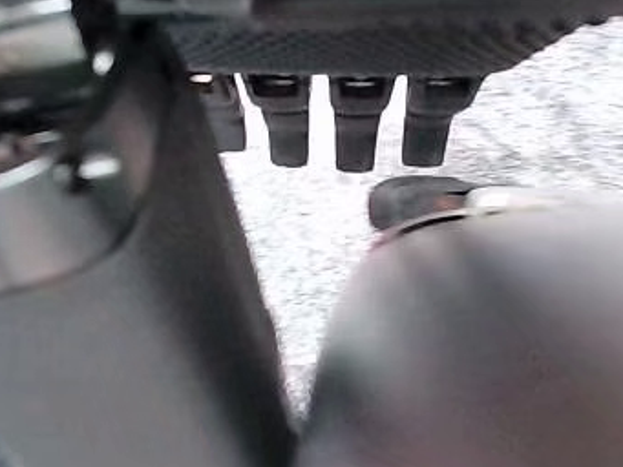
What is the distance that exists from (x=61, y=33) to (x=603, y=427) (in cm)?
9.3

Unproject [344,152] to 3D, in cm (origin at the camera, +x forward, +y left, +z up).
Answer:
(14.1, -0.8, 2.1)

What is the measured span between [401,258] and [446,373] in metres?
0.035

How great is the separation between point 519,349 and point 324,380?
1.51 inches

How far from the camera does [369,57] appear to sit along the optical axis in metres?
0.078

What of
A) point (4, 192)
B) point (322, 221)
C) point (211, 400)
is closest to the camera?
point (4, 192)

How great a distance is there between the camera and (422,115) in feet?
0.401

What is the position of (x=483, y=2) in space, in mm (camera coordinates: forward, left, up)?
(58, -19, 25)

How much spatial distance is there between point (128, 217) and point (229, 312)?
0.021 metres

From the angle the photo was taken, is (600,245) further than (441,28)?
Yes

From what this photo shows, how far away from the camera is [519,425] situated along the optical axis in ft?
0.297

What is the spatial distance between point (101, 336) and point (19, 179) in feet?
0.073

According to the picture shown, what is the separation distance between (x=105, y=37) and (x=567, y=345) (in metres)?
0.091

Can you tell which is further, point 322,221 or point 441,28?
point 322,221

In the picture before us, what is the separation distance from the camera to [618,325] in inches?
4.05

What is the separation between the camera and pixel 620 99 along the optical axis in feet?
1.809

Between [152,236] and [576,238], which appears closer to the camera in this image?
[152,236]

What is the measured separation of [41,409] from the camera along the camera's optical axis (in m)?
0.071

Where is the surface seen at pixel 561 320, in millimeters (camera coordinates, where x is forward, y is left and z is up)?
(105, -48, -16)

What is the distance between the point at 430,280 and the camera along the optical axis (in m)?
0.119

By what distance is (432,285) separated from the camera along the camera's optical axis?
11.8 centimetres

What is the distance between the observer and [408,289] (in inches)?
4.72

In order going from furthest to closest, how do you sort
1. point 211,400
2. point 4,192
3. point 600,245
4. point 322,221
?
1. point 322,221
2. point 600,245
3. point 211,400
4. point 4,192
